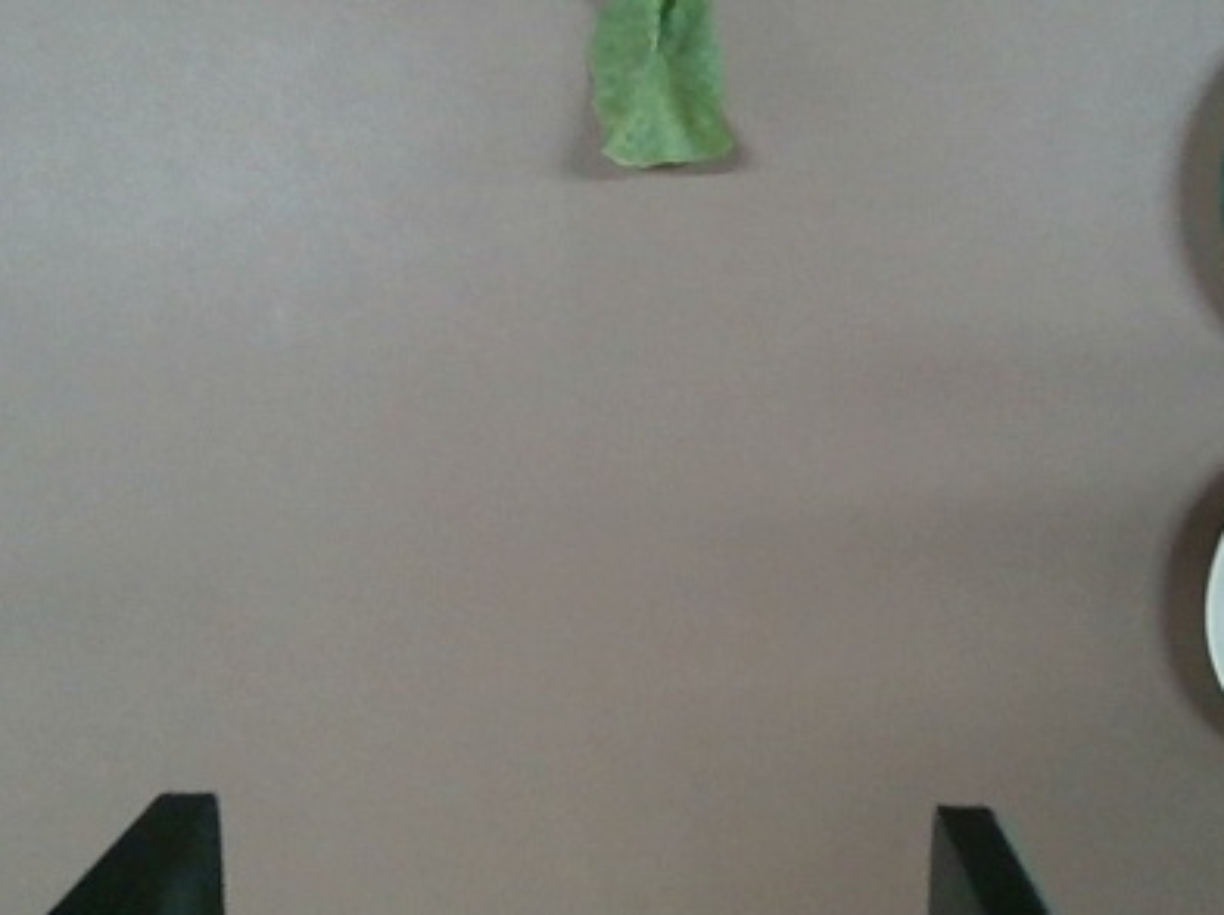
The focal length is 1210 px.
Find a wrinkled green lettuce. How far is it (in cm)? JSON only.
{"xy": [655, 51], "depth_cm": 56.8}
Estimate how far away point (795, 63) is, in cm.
59.6
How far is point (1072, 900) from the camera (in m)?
0.659
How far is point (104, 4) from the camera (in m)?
0.589
